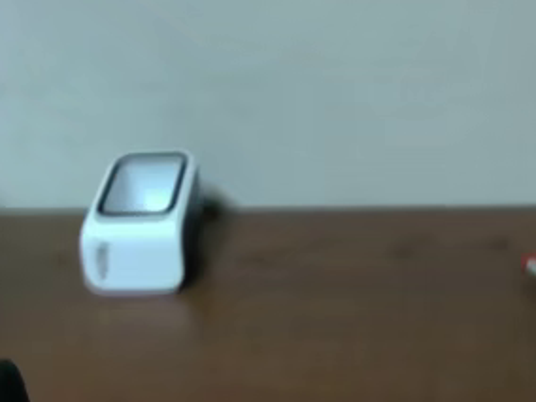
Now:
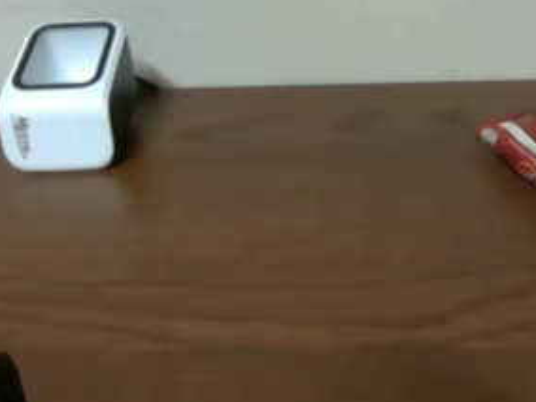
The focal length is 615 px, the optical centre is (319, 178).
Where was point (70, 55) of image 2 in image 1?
[148, 184]
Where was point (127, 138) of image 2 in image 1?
[195, 261]
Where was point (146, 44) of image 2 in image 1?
[211, 169]
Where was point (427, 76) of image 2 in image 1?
[473, 200]
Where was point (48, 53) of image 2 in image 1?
[127, 181]
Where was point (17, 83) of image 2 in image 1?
[100, 210]
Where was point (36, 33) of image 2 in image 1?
[118, 162]
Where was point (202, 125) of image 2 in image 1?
[262, 247]
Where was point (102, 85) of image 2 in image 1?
[176, 214]
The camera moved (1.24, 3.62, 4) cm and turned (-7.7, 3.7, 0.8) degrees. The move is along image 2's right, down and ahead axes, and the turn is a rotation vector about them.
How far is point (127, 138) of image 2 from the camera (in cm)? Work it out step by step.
In image 1: (195, 261)
Lens distortion: small
Without the rotation = (195, 261) rotated by (7.7, -3.7, -0.8) degrees = (155, 180)
Parallax in y = 180 - 138 = 42 px
Pixels from centre = 180 - 178 = 2 px
Depth = (focal length · move down - pixels from centre · move ahead) / parallax = (615 · 3.62 - 2 · 4) / 42 = (2226.3 - 8) / 42 = 2218.3 / 42 = 52.8 cm
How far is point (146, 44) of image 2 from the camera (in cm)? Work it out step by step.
In image 1: (211, 169)
Lens distortion: small
Without the rotation = (211, 169) rotated by (7.7, -3.7, -0.8) degrees = (167, 87)
Parallax in y = 87 - 44 = 43 px
Pixels from centre = 87 - 178 = -91 px
Depth = (focal length · move down - pixels from centre · move ahead) / parallax = (615 · 3.62 - (-91) · 4) / 43 = (2226.3 - (-364)) / 43 = 2590.3 / 43 = 60.2 cm
